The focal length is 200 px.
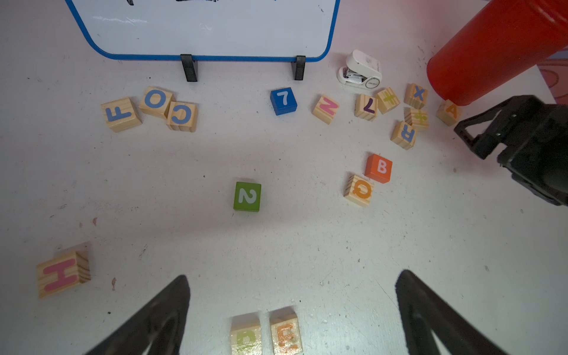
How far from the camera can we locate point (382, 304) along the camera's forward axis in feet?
0.79

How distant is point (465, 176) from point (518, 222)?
10.4cm

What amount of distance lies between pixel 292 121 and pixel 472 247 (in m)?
0.31

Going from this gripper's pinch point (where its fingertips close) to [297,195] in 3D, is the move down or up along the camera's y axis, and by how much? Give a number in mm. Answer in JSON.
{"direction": "up", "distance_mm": 25}

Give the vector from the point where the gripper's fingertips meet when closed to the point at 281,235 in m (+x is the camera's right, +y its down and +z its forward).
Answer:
(-0.003, 0.019, 0.144)

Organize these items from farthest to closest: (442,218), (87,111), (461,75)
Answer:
(461,75) → (442,218) → (87,111)

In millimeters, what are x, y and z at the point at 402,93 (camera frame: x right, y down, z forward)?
(201, -129, 339)

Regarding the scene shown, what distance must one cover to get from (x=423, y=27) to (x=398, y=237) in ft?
1.32

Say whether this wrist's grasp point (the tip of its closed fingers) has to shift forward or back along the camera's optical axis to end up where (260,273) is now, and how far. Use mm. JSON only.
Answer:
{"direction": "forward", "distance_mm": 129}

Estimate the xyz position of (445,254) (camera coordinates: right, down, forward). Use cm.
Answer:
(22.1, 10.3, 27.3)

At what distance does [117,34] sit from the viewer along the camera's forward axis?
22.7cm

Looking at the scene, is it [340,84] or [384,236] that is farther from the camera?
[340,84]

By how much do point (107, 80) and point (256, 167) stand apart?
0.703 ft

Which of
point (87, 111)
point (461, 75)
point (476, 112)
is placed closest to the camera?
point (87, 111)

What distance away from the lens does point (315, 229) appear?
24.9cm

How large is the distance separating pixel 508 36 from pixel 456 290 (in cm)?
32.3

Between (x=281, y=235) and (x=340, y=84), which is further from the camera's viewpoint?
(x=340, y=84)

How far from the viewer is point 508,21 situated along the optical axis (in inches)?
10.20

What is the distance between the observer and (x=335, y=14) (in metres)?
0.26

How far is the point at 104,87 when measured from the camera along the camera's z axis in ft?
0.81

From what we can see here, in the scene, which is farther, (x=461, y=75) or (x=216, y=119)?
(x=461, y=75)

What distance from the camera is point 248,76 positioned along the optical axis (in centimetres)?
29.1

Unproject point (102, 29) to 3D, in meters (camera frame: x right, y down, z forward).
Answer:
(-0.204, -0.152, 0.222)

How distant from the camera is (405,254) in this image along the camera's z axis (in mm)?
262

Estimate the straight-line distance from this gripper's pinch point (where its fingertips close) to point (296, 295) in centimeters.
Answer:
15.2

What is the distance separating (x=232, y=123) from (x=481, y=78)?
0.39 meters

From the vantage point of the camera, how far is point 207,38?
0.25 m
